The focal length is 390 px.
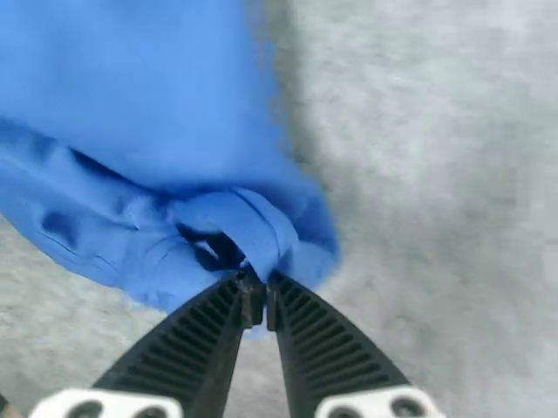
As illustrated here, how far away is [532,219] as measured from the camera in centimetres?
22.3

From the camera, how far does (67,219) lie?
162 mm

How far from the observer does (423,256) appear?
8.88 inches

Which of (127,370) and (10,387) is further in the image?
(10,387)

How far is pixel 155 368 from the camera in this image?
8.4 centimetres

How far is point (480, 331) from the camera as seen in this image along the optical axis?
0.247 metres

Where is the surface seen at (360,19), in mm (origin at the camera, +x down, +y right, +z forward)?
(-87, 33, 180)

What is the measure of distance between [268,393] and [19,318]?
0.153 metres

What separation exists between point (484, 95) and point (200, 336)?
0.179m

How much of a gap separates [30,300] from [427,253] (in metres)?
0.223

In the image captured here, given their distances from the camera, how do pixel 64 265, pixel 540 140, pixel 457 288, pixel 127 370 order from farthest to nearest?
pixel 457 288 → pixel 540 140 → pixel 64 265 → pixel 127 370

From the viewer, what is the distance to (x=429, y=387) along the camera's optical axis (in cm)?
26.1

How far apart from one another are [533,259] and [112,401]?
23.8 cm

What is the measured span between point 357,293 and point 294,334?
137 millimetres

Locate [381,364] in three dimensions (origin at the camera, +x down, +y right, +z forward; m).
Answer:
(0.034, 0.021, 0.087)

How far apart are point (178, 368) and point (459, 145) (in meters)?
0.177

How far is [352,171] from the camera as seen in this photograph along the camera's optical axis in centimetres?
20.4

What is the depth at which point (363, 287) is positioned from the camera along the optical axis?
23.0 cm

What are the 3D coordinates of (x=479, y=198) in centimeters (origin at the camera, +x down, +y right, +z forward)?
(-0.6, 10.5, 21.5)

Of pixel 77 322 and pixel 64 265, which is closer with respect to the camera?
pixel 64 265

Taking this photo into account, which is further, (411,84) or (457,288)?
(457,288)

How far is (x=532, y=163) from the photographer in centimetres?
21.1

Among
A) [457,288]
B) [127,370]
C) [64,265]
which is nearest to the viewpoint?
[127,370]
